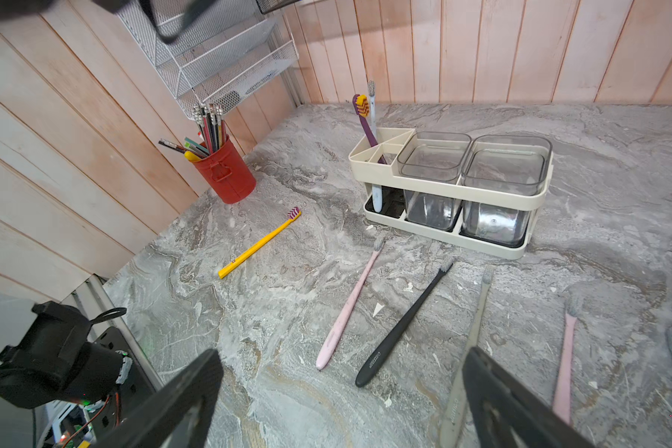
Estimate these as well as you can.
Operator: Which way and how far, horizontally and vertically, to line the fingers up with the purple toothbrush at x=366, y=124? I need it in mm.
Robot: right 27 mm / up 46 mm
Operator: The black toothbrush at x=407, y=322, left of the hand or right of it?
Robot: right
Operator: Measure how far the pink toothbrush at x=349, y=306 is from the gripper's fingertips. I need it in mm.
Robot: roughly 248 mm
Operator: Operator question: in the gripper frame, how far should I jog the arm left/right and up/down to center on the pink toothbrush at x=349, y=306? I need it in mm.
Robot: right 5 mm / down 158 mm
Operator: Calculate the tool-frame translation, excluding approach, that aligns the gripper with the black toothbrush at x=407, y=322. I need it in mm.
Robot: right 74 mm / down 148 mm
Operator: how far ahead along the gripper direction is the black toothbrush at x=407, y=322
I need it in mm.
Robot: roughly 157 mm
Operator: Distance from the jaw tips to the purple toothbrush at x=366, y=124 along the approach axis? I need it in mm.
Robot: roughly 296 mm
